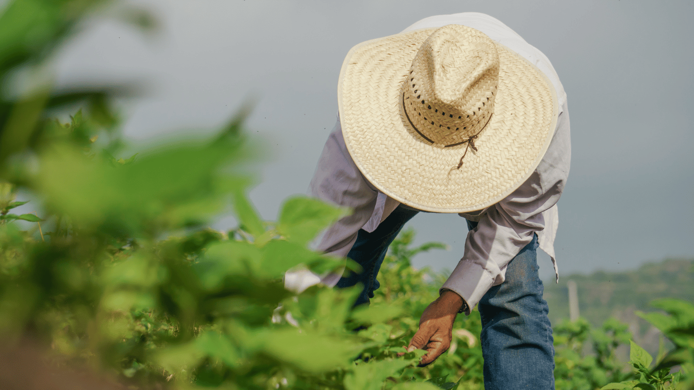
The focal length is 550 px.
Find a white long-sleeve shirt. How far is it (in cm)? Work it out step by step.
Position in the image: (491, 220)
Edges: (285, 278), (568, 141)
Span in the image = √((568 − 285)² + (278 − 141)²) = 314 px
True span ≈ 66.2 cm
Distance = focal length × true span ÷ span in the image = 550 × 66.2 ÷ 314 = 116.0 cm
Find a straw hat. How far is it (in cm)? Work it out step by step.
Position in the image: (444, 118)
Edges: (338, 97), (550, 138)
Span in the image = √((550 − 338)² + (138 − 97)²) = 216 px
True span ≈ 41.3 cm
Distance = focal length × true span ÷ span in the image = 550 × 41.3 ÷ 216 = 105.2 cm
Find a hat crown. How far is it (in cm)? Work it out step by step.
Position in the image: (452, 85)
Edges: (436, 143), (467, 28)
Span in the image = √((467 − 436)² + (143 − 28)²) = 119 px
True span ≈ 21.7 cm
Distance = focal length × true span ÷ span in the image = 550 × 21.7 ÷ 119 = 100.3 cm
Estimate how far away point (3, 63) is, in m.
0.338
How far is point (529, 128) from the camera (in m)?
1.070
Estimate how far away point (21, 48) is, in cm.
33.9
